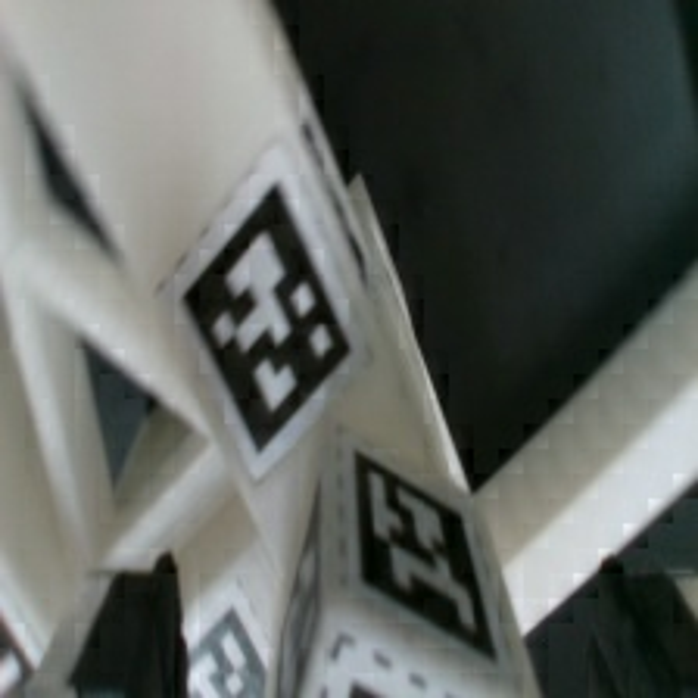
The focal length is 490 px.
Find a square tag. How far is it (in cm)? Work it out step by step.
Position in the image: (266, 297)
Opposite edges: (201, 341), (346, 277)
Apparent size = √((346 − 201)² + (341 − 277)²) = 158 px
True size ≈ 2.7 cm
Distance from the camera = focal length × true size ÷ apparent size = 490 × 2.7 ÷ 158 = 8.4 cm
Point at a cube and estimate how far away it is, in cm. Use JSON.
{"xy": [397, 593], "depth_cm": 7.0}
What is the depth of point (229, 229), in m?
0.086
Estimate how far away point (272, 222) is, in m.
0.086
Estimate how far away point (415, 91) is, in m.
0.172
